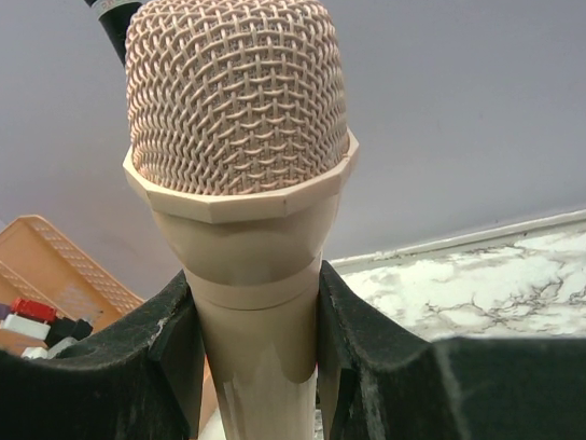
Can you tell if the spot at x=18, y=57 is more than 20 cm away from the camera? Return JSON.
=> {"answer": true}
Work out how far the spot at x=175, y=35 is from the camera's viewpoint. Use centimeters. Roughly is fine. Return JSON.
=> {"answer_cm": 7}
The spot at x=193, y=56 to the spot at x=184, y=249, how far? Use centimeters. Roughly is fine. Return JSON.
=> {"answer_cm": 4}
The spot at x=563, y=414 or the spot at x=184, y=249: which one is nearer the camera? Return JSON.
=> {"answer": "spot at x=563, y=414"}
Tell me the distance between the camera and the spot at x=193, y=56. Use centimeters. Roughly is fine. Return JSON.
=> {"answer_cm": 7}
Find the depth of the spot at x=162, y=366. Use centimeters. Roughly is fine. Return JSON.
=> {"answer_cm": 8}
